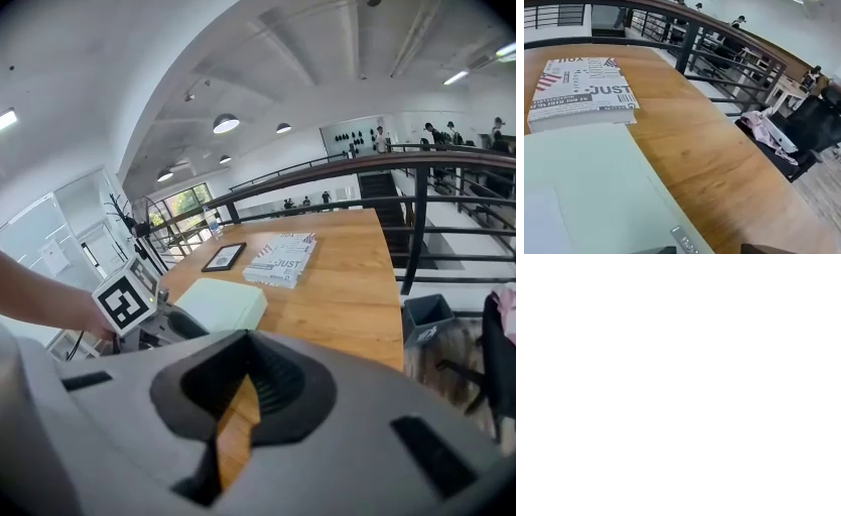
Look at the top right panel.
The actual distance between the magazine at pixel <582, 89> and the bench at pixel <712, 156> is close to 0.265 meters.
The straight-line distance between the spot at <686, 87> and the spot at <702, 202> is 0.377 meters.
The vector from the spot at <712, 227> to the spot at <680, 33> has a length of 4.134 meters.
